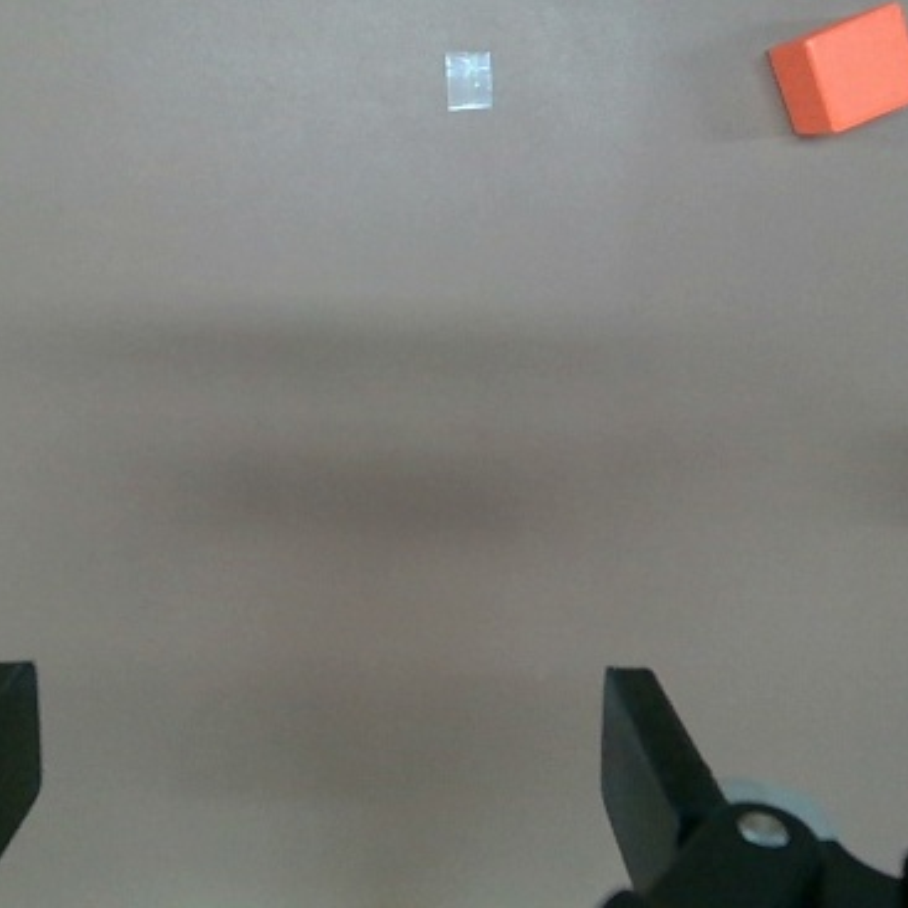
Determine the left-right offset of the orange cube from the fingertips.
238mm right
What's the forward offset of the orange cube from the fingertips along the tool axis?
~316mm
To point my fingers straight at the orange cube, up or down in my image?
Up
